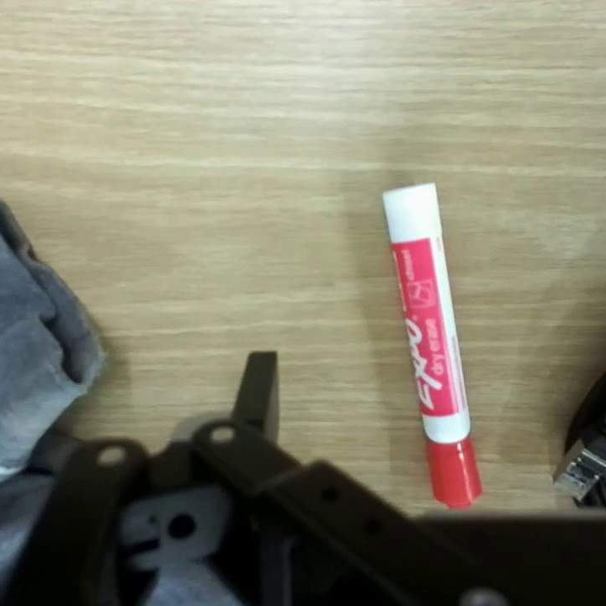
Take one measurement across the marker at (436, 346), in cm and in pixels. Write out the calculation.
Real size ≈ 1.7 cm
Edge pixels: (409, 351), (457, 343)
Size in pixels = √((457 − 409)² + (351 − 343)²) = 49 px
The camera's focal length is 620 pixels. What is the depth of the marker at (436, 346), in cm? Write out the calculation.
Depth = focal length × real size / size in pixels = 620 × 1.7 / 49 = 21.5 cm
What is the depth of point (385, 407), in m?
0.235
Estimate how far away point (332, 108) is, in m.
0.216
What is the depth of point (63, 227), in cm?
22.8
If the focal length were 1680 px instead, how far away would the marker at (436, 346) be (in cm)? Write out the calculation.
Depth = focal length × real size / size in pixels = 1680 × 1.7 / 49 = 58.3 cm
